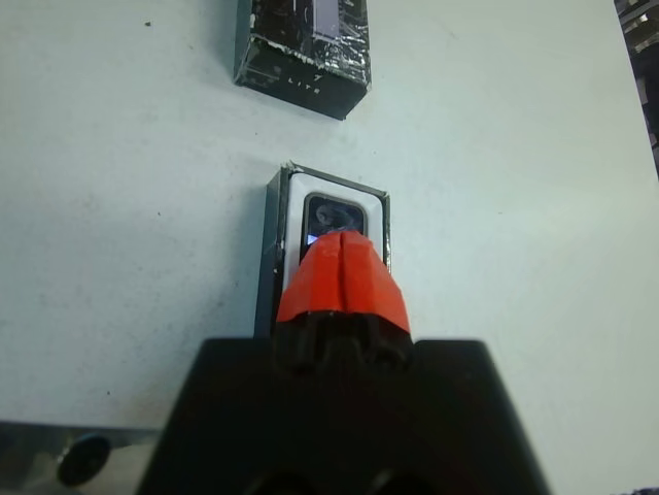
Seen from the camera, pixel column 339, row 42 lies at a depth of 129 millimeters.
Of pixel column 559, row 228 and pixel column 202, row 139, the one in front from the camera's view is pixel column 202, row 139.
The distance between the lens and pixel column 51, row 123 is 96 millimeters.
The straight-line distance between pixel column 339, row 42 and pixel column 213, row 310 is 121 millimeters.
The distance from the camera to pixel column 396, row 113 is 179 millimeters.
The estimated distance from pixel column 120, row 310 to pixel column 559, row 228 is 304 millimeters.
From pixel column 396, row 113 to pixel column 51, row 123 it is 157 millimeters.
